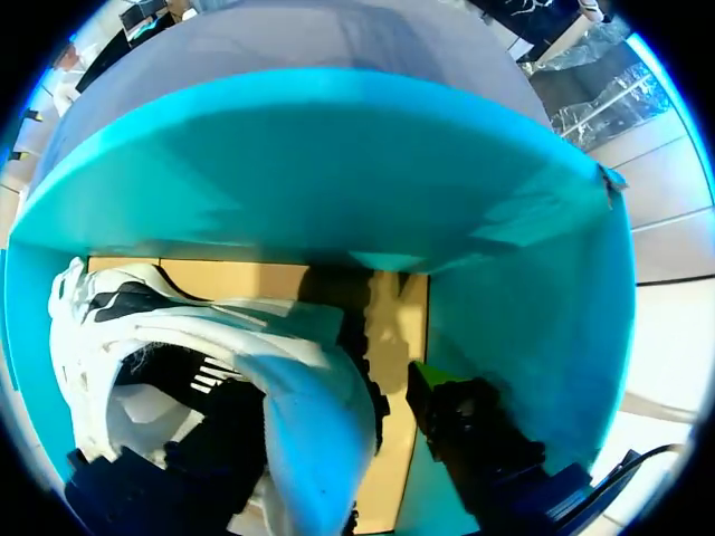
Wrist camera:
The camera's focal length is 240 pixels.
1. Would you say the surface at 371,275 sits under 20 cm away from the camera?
yes
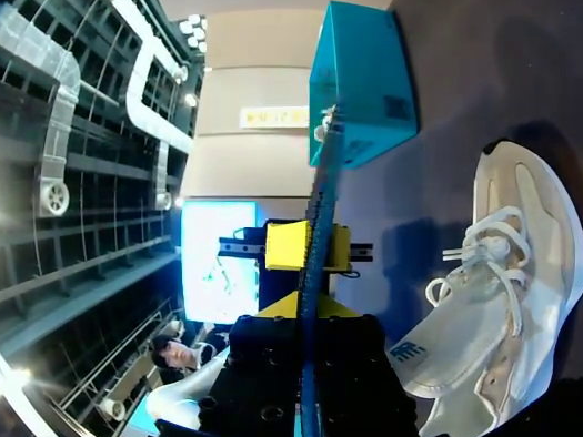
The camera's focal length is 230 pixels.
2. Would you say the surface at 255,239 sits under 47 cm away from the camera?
yes
